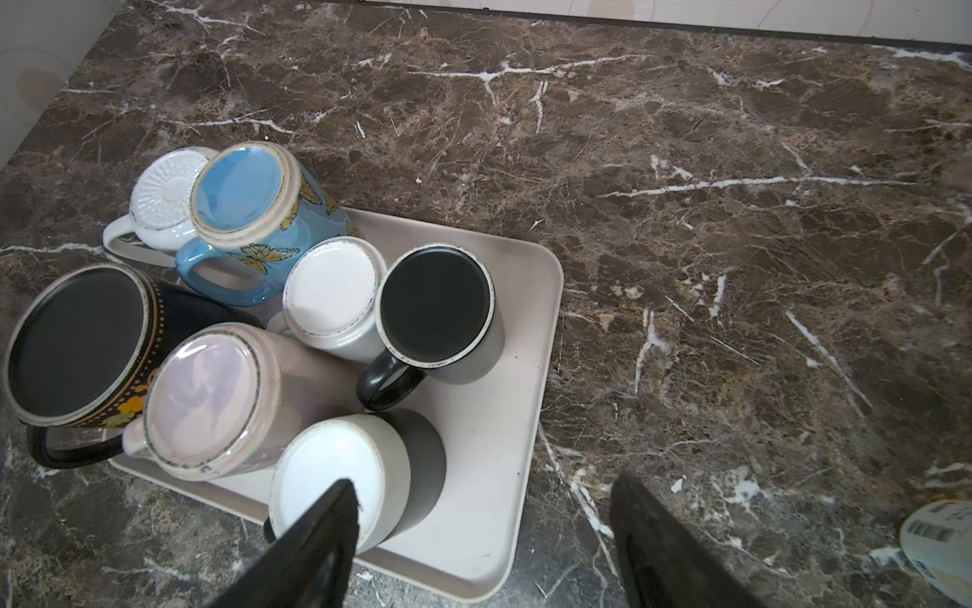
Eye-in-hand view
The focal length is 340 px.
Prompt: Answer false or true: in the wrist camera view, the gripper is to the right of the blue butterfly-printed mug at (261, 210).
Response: true

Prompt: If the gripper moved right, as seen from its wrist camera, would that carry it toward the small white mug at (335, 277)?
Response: no

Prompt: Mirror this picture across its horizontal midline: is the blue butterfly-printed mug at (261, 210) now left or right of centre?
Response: left

